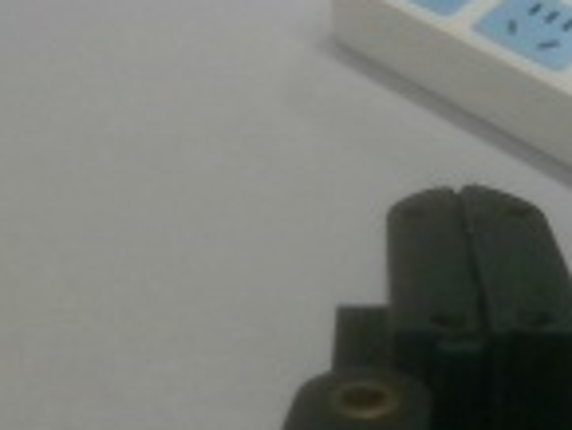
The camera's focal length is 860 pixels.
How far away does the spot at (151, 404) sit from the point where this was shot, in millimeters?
Looks like 218 millimeters.
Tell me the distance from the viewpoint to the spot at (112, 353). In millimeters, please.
Maybe 228 millimeters.
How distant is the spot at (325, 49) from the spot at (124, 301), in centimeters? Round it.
Estimated: 12 centimeters.
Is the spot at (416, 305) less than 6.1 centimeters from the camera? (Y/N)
N
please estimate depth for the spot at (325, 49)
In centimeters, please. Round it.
Somewhere near 31 centimeters.
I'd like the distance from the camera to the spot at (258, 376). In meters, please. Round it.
The depth is 0.22 meters.
